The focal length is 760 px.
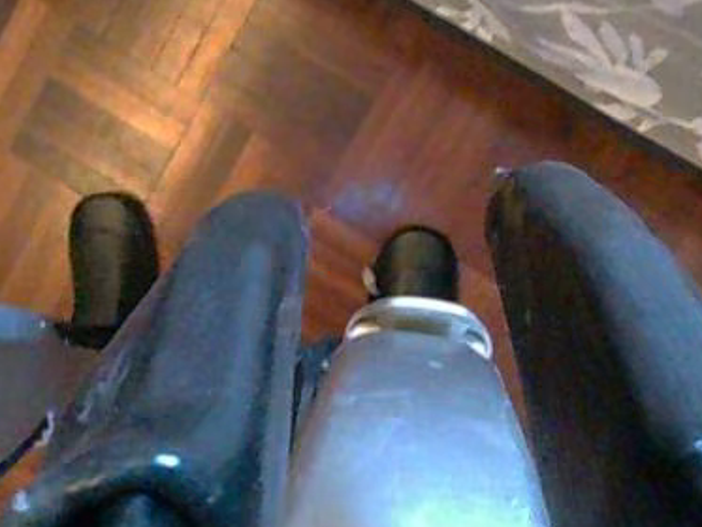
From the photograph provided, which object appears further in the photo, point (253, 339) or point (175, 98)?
point (175, 98)

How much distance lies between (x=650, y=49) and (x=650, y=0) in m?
0.048

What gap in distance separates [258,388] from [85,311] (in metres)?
0.644

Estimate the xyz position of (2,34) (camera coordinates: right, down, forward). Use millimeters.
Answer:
(-303, -199, 672)

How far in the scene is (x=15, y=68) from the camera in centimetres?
67.6

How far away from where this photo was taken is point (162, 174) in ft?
2.233

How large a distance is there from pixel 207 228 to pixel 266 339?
0.062 feet

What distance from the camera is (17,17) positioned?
2.197 feet

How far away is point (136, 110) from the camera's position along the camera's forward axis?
2.213 feet

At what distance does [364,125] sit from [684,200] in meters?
0.281

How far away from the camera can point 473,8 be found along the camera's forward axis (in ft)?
1.402

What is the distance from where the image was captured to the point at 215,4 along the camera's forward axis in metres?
0.654

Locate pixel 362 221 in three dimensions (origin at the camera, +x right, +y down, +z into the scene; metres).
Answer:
(0.010, -0.037, 0.671)

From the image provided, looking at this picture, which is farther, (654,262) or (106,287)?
(106,287)

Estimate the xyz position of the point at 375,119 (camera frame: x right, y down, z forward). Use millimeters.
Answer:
(21, -124, 655)

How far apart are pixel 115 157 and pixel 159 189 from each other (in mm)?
47

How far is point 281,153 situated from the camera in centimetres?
66.7

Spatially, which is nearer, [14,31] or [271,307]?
[271,307]

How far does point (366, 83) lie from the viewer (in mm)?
650

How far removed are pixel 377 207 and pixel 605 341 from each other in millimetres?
605

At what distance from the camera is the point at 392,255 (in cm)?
65.0
